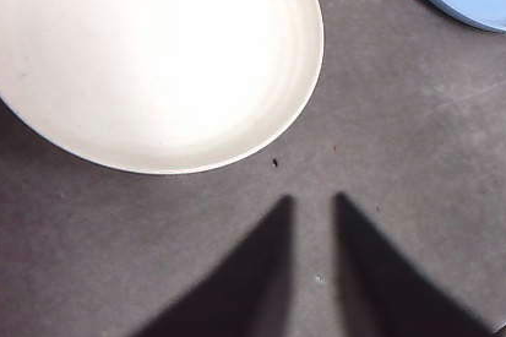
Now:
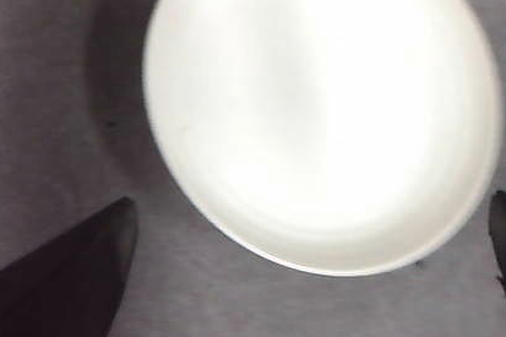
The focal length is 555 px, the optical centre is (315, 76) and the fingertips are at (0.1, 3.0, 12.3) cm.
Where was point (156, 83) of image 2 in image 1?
out of view
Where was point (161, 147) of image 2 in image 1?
out of view
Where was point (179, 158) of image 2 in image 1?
[19, 101]
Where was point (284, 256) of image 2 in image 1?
[138, 166]
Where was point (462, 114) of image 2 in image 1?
[293, 28]
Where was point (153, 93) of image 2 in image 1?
out of view
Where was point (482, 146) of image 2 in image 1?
[314, 52]
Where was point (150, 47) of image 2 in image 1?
out of view
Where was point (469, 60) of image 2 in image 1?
out of view
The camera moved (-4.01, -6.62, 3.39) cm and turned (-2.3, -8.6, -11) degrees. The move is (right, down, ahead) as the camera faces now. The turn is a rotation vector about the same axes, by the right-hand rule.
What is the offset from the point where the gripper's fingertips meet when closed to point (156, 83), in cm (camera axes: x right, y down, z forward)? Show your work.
Match in image 1: out of view, so can't triangulate
Depth by eye ~ 27.7 cm
Right of the camera = (x - centre x) * depth / focal length = (156 - 315) * 27.7 / 555 = -7.9 cm
Down from the camera = (y - centre y) * depth / focal length = (83 - 76) * 27.7 / 555 = 0.3 cm
From the fingertips = (right, down, depth) - fingertips = (-7.9, 0.3, 27.7) - (0.1, 3.0, 12.3) = (-8.0, -2.7, 15.4) cm
Between the fingers? no
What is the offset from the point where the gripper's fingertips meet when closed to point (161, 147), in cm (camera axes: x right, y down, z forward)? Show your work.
Match in image 1: out of view, so can't triangulate
Depth by eye ~ 26.6 cm
Right of the camera = (x - centre x) * depth / focal length = (161 - 315) * 26.6 / 555 = -7.4 cm
Down from the camera = (y - centre y) * depth / focal length = (147 - 76) * 26.6 / 555 = 3.4 cm
From the fingertips = (right, down, depth) - fingertips = (-7.4, 3.4, 26.6) - (0.1, 3.0, 12.3) = (-7.5, 0.4, 14.3) cm
Between the fingers? no
